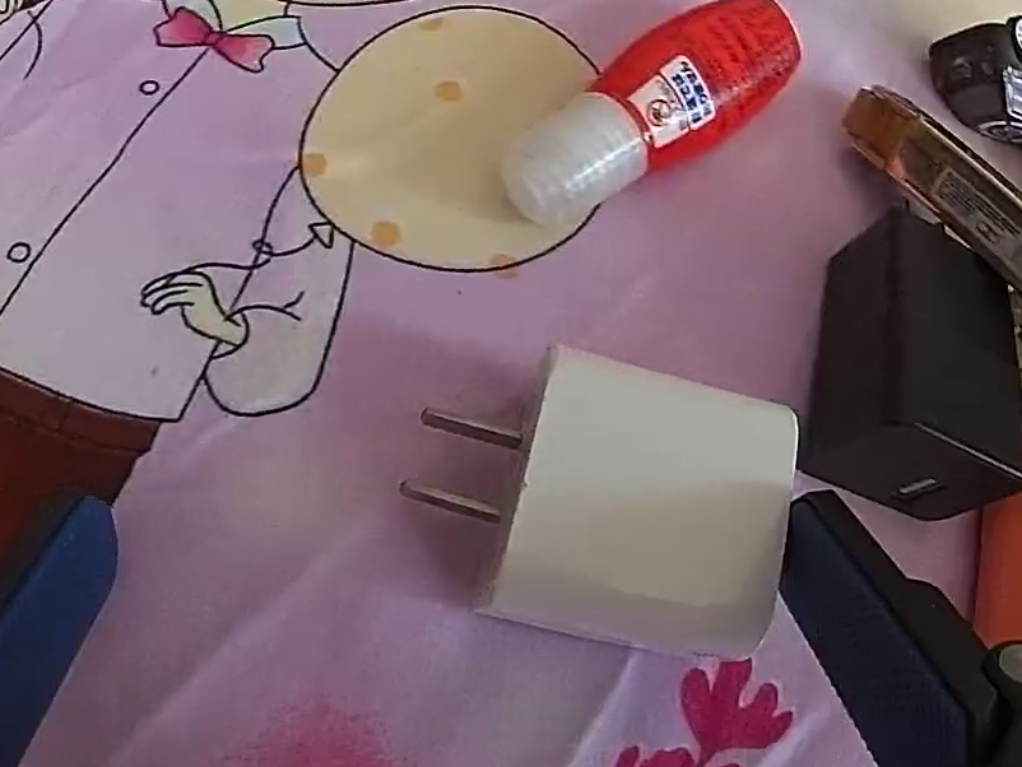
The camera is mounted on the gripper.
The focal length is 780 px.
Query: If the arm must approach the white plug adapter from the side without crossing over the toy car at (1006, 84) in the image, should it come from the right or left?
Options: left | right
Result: left
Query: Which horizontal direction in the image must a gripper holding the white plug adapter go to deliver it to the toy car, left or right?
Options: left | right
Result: right
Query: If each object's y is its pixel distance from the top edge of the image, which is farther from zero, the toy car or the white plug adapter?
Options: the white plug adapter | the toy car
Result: the white plug adapter
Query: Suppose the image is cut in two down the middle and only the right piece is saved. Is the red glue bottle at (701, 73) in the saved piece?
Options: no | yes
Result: yes
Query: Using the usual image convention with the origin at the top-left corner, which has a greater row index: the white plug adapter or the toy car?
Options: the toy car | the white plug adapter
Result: the white plug adapter
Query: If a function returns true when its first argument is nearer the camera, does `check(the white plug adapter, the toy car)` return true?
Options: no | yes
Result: yes
